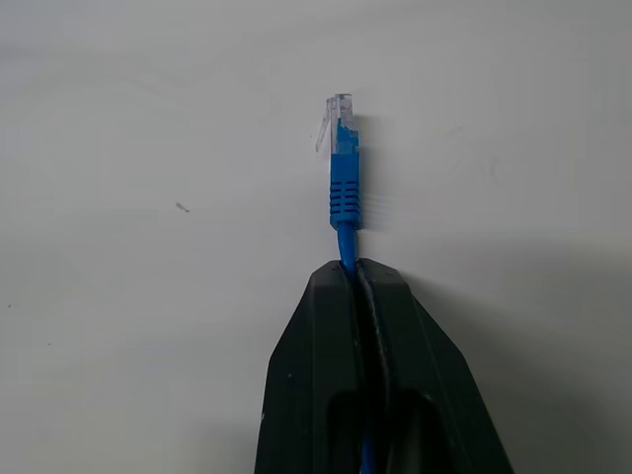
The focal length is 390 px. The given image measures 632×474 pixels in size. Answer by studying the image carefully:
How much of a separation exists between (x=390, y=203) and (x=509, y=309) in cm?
4.0

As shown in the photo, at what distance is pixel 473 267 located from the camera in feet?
0.322

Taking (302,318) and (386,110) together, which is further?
(386,110)

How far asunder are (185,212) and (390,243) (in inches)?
2.46

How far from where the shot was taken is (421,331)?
67mm

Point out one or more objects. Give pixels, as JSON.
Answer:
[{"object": "cable", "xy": [344, 192]}]

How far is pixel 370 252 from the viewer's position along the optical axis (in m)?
0.104

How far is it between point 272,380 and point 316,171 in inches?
2.65

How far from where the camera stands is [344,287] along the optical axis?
77mm

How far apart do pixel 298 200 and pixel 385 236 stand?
0.027m

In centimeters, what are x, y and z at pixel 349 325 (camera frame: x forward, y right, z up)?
(6.8, 0.7, -1.5)

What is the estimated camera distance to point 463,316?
0.311 feet

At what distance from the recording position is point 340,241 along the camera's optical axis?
9.8 cm

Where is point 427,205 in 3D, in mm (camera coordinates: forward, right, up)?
(106, 31, 8)

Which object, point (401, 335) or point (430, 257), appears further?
point (430, 257)

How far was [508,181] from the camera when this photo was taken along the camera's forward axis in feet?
0.341

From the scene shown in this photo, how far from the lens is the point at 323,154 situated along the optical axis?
115 mm
